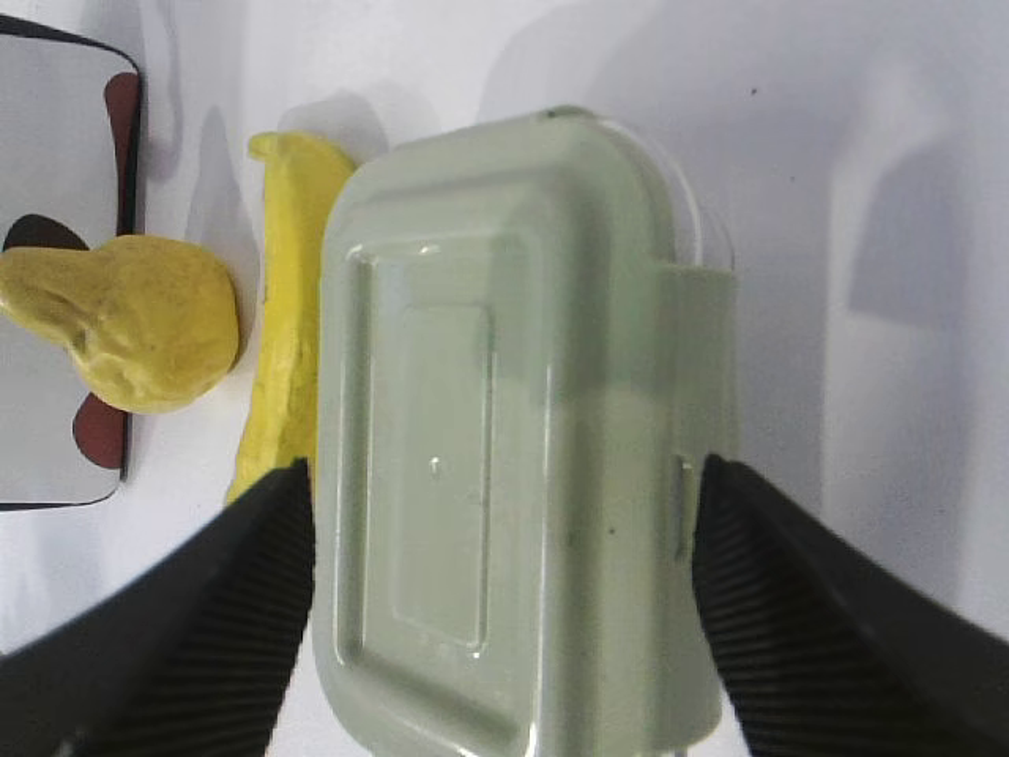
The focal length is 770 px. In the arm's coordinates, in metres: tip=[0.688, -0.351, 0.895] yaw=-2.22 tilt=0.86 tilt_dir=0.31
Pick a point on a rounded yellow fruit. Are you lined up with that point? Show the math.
Rounded yellow fruit: at (142, 314)
Where the gripper would land if lowered straight down: (580, 495)
Gap right in the picture ≈ -0.222 m
Gap up in the picture ≈ 0.043 m
Picture right, in the arm's axes = (cos(yaw), sin(yaw)) = (cos(-2.22), sin(-2.22)) = (-0.605, -0.797)
Picture up, in the arm's axes = (-sin(yaw), cos(yaw)) = (0.797, -0.605)
Move = gap right * picture right + gap up * picture up = -0.222 * (-0.605, -0.797) + 0.043 * (0.797, -0.605) = (0.169, 0.151) m
New position = tip + move = (0.688, -0.351) + (0.169, 0.151) = (0.857, -0.200) m
Length of the move = sqrt(0.169^2 + 0.151^2) = 0.227 m
Lined up (within 0.02 m)? 0.227 >= 0.02, so no
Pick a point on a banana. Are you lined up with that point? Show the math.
Banana: at (306, 166)
Where the gripper would land if lowered straight down: (580, 495)
Gap right in the picture ≈ -0.138 m
Gap up in the picture ≈ 0.089 m
Picture right, in the arm's axes = (cos(yaw), sin(yaw)) = (cos(-2.22), sin(-2.22)) = (-0.605, -0.797)
Picture up, in the arm's axes = (-sin(yaw), cos(yaw)) = (0.797, -0.605)
Move = gap right * picture right + gap up * picture up = -0.138 * (-0.605, -0.797) + 0.089 * (0.797, -0.605) = (0.154, 0.056) m
New position = tip + move = (0.688, -0.351) + (0.154, 0.056) = (0.842, -0.295) m
Length of the move = sqrt(0.154^2 + 0.056^2) = 0.164 m
Lined up (within 0.02 m)? 0.164 >= 0.02, so no
